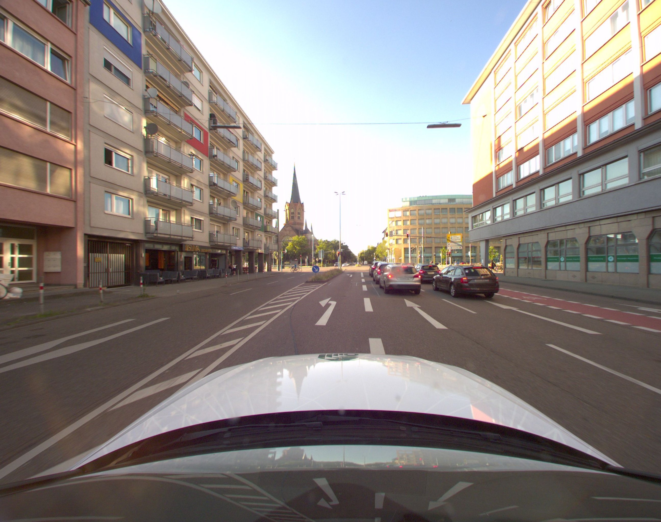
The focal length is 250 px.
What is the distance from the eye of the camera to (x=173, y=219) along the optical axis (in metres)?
20.5

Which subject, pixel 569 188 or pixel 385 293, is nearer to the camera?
pixel 385 293

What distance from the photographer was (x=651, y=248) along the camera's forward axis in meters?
12.9

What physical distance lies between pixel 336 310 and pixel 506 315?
5115 millimetres

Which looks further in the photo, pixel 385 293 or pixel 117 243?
pixel 117 243

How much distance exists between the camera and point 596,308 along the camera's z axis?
8.74 metres

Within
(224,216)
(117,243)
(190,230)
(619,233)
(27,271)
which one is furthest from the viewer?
(224,216)

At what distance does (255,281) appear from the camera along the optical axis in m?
22.0

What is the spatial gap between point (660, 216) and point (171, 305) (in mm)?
23181

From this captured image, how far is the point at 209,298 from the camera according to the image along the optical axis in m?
11.7

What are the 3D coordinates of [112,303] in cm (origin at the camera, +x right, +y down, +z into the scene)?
(-908, 176, 1010)

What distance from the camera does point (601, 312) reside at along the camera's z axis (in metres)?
7.87

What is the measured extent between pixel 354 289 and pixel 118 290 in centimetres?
1377

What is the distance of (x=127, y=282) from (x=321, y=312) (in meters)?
16.6

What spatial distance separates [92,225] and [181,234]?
590cm

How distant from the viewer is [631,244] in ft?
44.9

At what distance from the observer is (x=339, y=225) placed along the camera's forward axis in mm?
46049

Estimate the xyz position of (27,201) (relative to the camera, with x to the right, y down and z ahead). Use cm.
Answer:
(-1358, -255, 1093)

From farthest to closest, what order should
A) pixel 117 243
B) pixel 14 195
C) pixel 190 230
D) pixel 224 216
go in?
pixel 224 216 > pixel 190 230 > pixel 117 243 > pixel 14 195

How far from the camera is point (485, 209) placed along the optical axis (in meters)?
28.4

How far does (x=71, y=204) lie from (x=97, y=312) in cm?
804

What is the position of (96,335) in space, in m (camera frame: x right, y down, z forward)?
(-5.50, 1.73, 5.71)

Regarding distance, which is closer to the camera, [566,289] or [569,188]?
[566,289]
